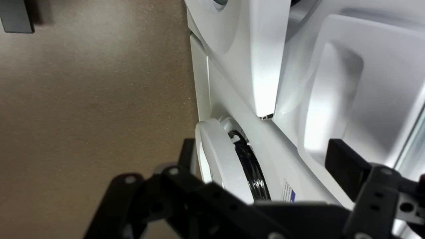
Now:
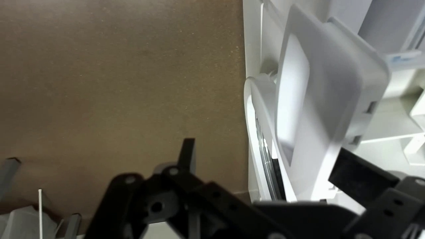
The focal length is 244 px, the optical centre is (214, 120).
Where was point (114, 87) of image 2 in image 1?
[56, 144]
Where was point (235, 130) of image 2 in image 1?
hidden
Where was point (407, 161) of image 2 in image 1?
hidden
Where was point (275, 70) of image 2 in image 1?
[223, 115]
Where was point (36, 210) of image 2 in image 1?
out of view
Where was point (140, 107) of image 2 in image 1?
[86, 164]
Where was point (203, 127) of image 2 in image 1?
hidden
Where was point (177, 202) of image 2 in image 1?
on the gripper
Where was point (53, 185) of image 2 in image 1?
out of view
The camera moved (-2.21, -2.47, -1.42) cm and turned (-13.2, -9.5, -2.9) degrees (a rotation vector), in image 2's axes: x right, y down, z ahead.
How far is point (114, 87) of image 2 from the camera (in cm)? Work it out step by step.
Match in image 1: (56, 144)
Lens distortion: small
Corrected for the turn = (56, 144) rotated by (13.2, 9.5, 2.9) degrees = (108, 81)
Shift in x = 108 − 114 = -6 px, too small to triangulate
Estimated depth ≈ 108.7 cm
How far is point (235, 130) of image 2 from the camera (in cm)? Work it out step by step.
Match in image 1: hidden, so can't triangulate
Estimated depth ≈ 136.5 cm
